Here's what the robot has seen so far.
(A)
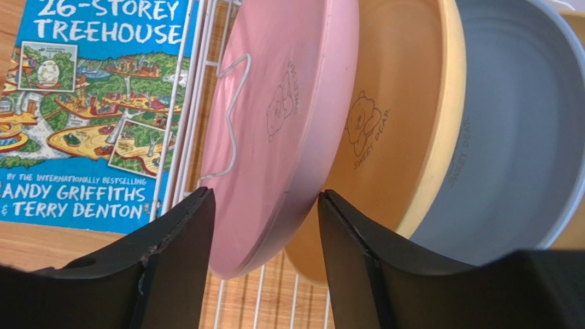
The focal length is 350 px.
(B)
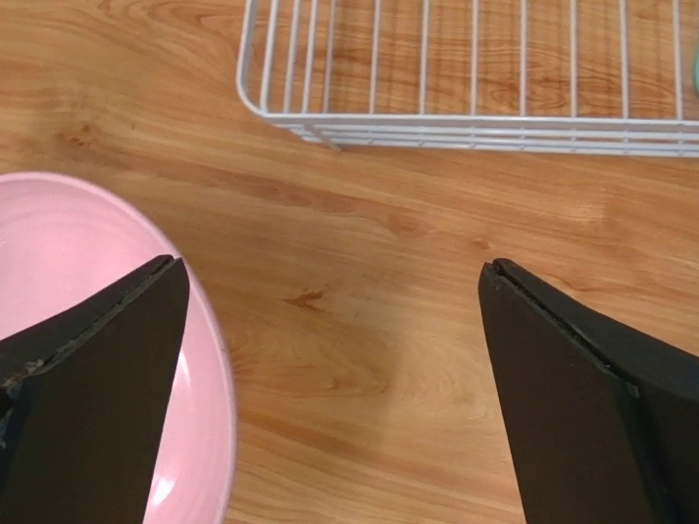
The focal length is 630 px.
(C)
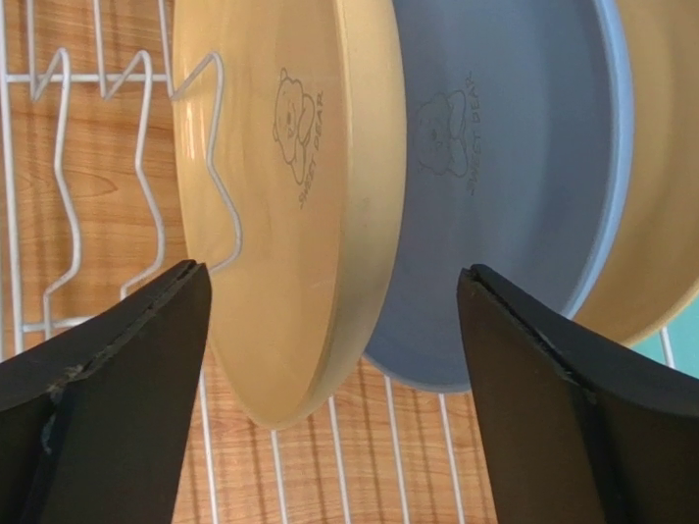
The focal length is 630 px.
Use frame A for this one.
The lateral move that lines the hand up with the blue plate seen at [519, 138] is 0.13 m to the right.
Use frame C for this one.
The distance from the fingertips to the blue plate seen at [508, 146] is 0.08 m.
